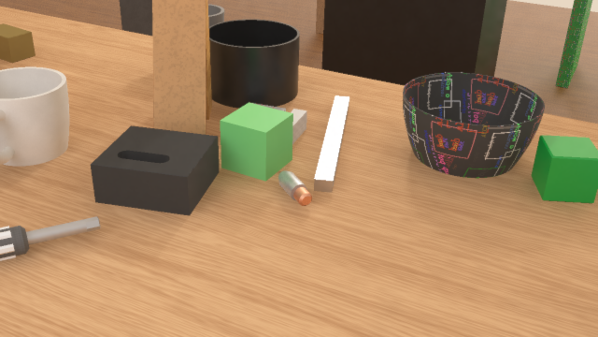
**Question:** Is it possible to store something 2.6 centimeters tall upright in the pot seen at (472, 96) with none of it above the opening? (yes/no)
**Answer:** Yes

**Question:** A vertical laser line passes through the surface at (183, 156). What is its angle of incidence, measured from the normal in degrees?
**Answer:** 0

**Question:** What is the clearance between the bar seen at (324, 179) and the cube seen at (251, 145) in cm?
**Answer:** 2.7

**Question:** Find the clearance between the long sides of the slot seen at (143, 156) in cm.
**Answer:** 1.5

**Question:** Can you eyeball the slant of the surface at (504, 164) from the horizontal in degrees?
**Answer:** 69

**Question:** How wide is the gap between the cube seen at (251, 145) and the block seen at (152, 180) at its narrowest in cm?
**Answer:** 0.7

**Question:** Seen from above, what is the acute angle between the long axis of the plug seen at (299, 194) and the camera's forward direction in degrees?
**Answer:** 26

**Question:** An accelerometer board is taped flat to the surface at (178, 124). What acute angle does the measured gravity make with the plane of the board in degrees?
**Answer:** 22

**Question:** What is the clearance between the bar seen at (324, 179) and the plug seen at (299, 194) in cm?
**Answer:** 1.1

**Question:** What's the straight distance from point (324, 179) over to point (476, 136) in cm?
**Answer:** 13.4

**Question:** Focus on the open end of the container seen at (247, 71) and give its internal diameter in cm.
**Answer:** 10.0

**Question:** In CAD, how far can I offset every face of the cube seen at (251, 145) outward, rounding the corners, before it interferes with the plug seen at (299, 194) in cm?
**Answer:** 1.2

